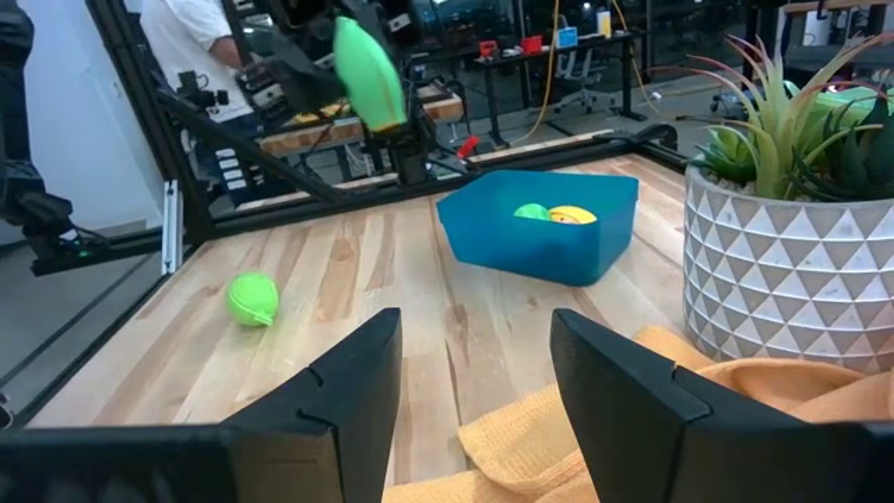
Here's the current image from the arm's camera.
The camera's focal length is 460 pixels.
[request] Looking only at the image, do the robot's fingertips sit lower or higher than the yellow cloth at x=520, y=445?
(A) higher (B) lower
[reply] (A) higher
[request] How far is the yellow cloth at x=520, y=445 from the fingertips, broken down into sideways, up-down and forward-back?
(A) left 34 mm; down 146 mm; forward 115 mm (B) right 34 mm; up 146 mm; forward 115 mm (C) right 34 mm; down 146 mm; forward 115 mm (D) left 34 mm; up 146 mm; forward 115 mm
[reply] (C) right 34 mm; down 146 mm; forward 115 mm
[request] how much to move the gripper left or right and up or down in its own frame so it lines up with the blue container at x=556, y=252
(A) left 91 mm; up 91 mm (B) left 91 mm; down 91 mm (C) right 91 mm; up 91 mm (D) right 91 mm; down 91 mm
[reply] (D) right 91 mm; down 91 mm
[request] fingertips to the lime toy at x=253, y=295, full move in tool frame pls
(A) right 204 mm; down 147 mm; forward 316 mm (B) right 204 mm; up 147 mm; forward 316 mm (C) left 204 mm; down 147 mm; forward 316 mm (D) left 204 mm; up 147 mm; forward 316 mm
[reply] (C) left 204 mm; down 147 mm; forward 316 mm
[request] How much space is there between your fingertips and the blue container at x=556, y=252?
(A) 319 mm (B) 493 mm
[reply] (A) 319 mm
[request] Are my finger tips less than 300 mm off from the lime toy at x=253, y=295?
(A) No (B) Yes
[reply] (A) No
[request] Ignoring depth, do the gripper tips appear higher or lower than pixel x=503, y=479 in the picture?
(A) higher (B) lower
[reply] (A) higher
